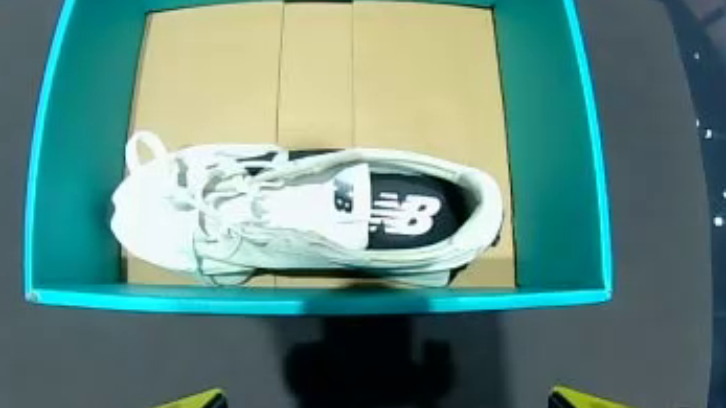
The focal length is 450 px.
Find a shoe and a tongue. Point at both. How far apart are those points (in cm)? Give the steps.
Shoe: pixel (214, 212), depth ≈ 26.5 cm
Tongue: pixel (329, 208), depth ≈ 27.0 cm
Gap in the image plane ≈ 7.4 cm
Depth gap = 27.0 - 26.5 = 0.5 cm
Straight-line distance = sqrt(gap in the image plane^2 + depth gap^2) = sqrt(7.4^2 + 0.5^2) = 7.4 cm
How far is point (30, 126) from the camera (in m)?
0.340
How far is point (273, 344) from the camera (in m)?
0.358
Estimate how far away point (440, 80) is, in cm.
39.3
